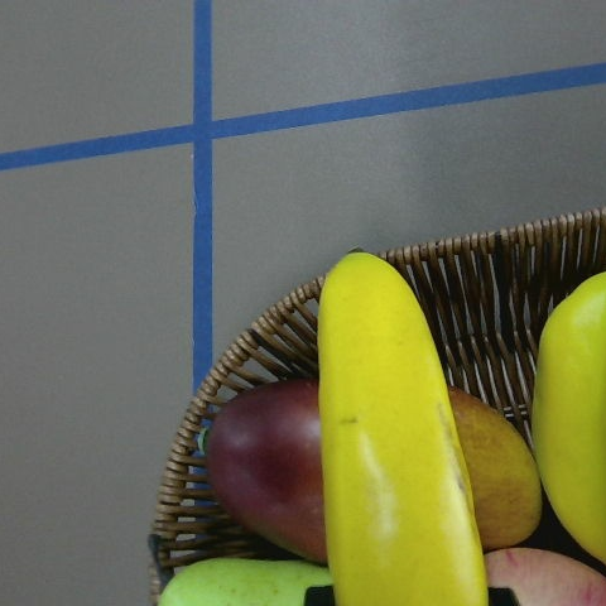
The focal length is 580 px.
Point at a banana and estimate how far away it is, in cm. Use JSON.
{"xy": [402, 535], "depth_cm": 12.0}
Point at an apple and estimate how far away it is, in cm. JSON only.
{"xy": [542, 577], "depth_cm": 17.5}
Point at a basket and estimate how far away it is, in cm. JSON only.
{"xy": [489, 287], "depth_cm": 23.6}
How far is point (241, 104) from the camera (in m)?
0.30
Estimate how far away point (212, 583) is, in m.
0.20
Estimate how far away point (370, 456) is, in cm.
12.7
